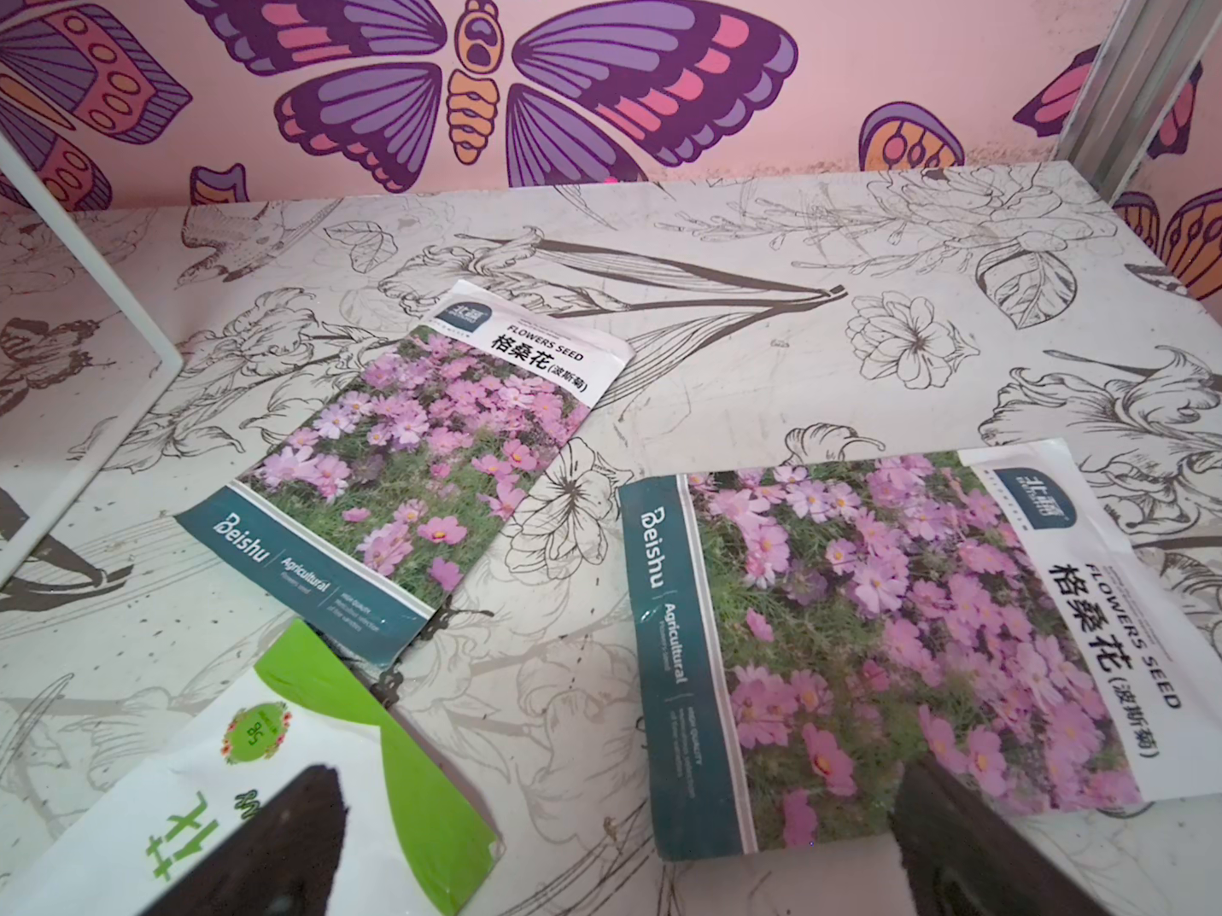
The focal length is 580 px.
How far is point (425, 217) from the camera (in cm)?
37.2
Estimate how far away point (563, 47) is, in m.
0.36
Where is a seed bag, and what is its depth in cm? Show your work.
Pixel: (879, 613)
Opposite edges: (640, 672), (1179, 607)
Span in the image = sqrt((1179 - 640)**2 + (672 - 607)**2) = 543 px
Physical span ~ 18.0 cm
Depth = focal length * physical span / span in the image = 580 * 18.0 / 543 = 19.2 cm
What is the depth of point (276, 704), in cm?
18.6
